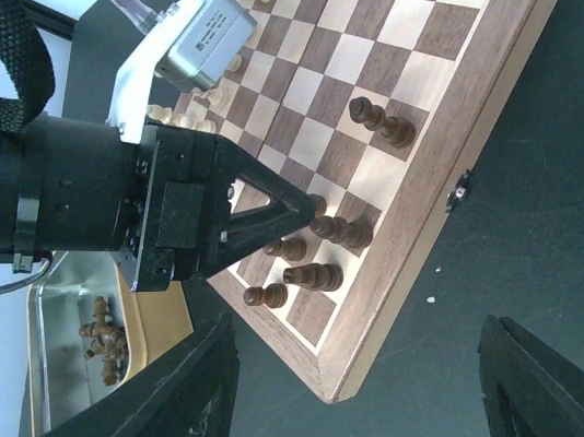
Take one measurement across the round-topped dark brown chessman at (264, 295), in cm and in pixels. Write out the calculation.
True size ~ 2.9 cm
Endpoints: (243, 295), (287, 295)
Apparent size = 287 - 243 = 44 px
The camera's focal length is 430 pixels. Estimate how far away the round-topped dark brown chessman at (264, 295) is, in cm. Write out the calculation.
Depth = focal length * true size / apparent size = 430 * 2.9 / 44 = 28.3 cm
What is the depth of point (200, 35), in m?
0.187
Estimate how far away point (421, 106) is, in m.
0.242
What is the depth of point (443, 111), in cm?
23.3
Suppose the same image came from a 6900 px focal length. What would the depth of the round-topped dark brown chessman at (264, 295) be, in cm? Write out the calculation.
Depth = focal length * true size / apparent size = 6900 * 2.9 / 44 = 454.8 cm
